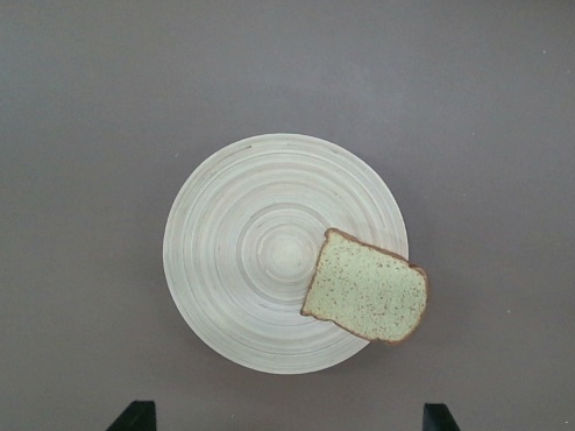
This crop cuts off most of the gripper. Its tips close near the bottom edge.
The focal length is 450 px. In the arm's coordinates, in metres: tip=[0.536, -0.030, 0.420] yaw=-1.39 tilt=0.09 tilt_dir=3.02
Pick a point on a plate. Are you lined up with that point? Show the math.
Plate: at (253, 212)
Where the gripper would land: (321, 234)
Error right in the image ≈ -0.085 m
Error up in the image ≈ 0.029 m
Image right, in the arm's axes = (cos(yaw), sin(yaw)) = (cos(-1.39), sin(-1.39)) = (0.180, -0.984)
Image up, in the arm's axes = (-sin(yaw), cos(yaw)) = (0.984, 0.180)
Move = error right * image right + error up * image up = -0.085 * (0.180, -0.984) + 0.029 * (0.984, 0.180) = (0.013, 0.089) m
Target = tip + move = (0.536, -0.030) + (0.013, 0.089) = (0.549, 0.059) m
Length of the move = sqrt(0.013^2 + 0.089^2) = 0.090 m
Lined up (within 0.02 m)? 0.090 >= 0.02, so no
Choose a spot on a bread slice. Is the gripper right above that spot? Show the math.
Bread slice: at (367, 289)
Where the gripper would land: (321, 234)
Error right in the image ≈ 0.055 m
Error up in the image ≈ -0.062 m
Image right, in the arm's axes = (cos(yaw), sin(yaw)) = (cos(-1.39), sin(-1.39)) = (0.180, -0.984)
Image up, in the arm's axes = (-sin(yaw), cos(yaw)) = (0.984, 0.180)
Move = error right * image right + error up * image up = 0.055 * (0.180, -0.984) + (-0.062) * (0.984, 0.180) = (-0.051, -0.065) m
Target = tip + move = (0.536, -0.030) + (-0.051, -0.065) = (0.485, -0.095) m
Length of the move = sqrt((-0.051)^2 + (-0.065)^2) = 0.083 m
Lined up (within 0.02 m)? 0.083 >= 0.02, so no
